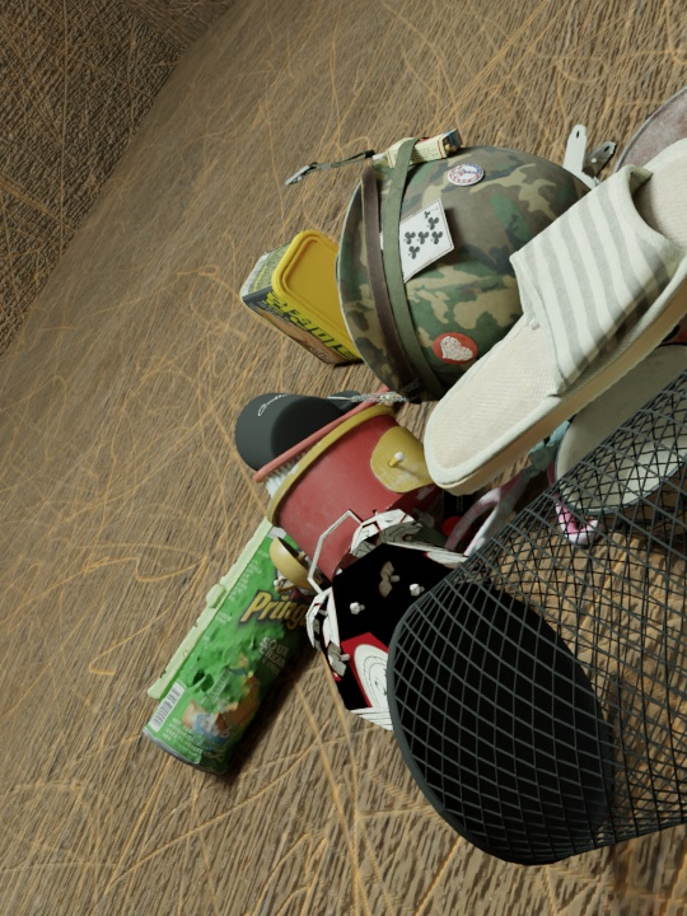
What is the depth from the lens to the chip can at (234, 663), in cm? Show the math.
Opposite edges: (270, 528), (144, 735)
Real span parallel to the image plane: about 18.8 cm
Span in the image = sqrt((270 - 144)^2 + (735 - 528)^2) = 242 px
Focal length: about 1170 px
Depth = focal length * real span / span in the image = 1170 * 18.8 / 242 = 90.9 cm
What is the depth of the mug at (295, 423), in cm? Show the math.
Opposite edges: (244, 462), (345, 398)
Real span parallel to the image plane: about 11.0 cm
Span in the image = sqrt((345 - 244)^2 + (462 - 398)^2) = 120 px
Depth = focal length * real span / span in the image = 1170 * 11.0 / 120 = 107.2 cm
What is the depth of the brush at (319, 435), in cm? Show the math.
Opposite edges: (255, 483), (378, 393)
Real span parallel to the image plane: about 13.2 cm
Span in the image = sqrt((378 - 255)^2 + (483 - 393)^2) = 152 px
Depth = focal length * real span / span in the image = 1170 * 13.2 / 152 = 101.6 cm
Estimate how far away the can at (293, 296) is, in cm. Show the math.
Opposite edges: (303, 231), (332, 364)
Real span parallel to the image plane: about 13.2 cm
Span in the image = sqrt((332 - 303)^2 + (364 - 231)^2) = 136 px
Depth = focal length * real span / span in the image = 1170 * 13.2 / 136 = 113.6 cm
